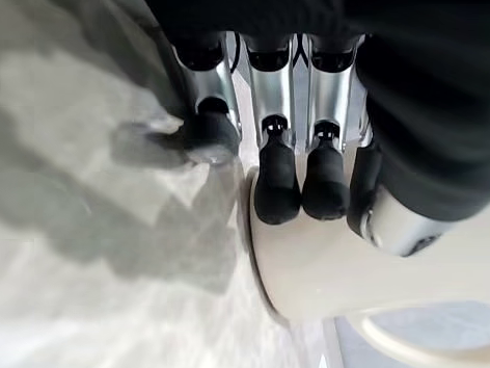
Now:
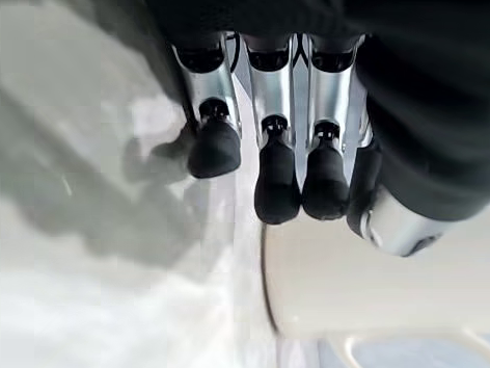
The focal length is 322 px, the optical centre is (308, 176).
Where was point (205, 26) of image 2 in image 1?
on the gripper
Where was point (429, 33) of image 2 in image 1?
on the gripper
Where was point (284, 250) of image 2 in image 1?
hidden
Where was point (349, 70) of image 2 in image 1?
on the gripper
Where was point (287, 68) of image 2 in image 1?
on the gripper
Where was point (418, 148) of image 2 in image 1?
on the gripper
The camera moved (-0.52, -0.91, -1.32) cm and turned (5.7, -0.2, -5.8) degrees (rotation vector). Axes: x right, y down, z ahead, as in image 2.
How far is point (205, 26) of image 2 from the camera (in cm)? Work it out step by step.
Match in image 1: it moves with the camera, so can't triangulate
Depth by eye ≈ 8.2 cm
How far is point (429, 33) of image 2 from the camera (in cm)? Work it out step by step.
Match in image 1: it moves with the camera, so can't triangulate
Depth by eye ≈ 4.9 cm
